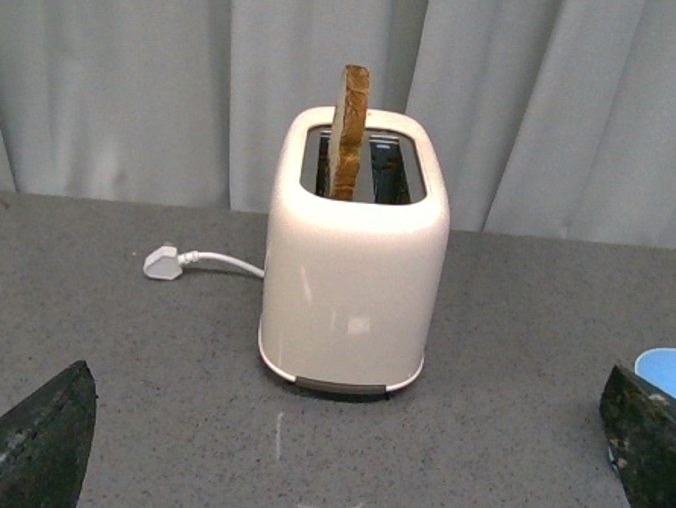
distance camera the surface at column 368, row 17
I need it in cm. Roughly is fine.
63
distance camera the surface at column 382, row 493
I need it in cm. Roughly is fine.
42
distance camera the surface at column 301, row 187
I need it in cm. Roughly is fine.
43
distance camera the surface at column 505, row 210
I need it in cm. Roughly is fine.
73
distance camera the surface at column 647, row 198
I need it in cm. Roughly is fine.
72
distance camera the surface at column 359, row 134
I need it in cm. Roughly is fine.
41
